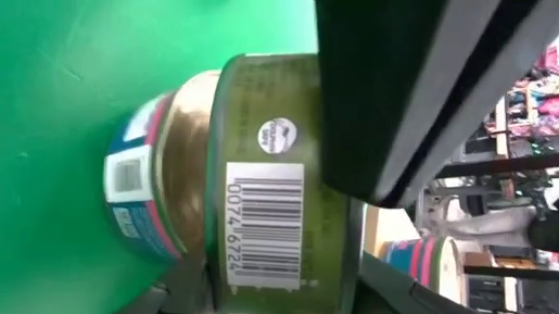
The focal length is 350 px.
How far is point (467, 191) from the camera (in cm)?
337.8
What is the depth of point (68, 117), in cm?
13.7
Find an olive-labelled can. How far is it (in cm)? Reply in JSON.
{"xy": [280, 238], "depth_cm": 7.9}
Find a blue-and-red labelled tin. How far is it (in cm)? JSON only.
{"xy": [132, 201], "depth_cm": 12.4}
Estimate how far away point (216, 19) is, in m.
0.21
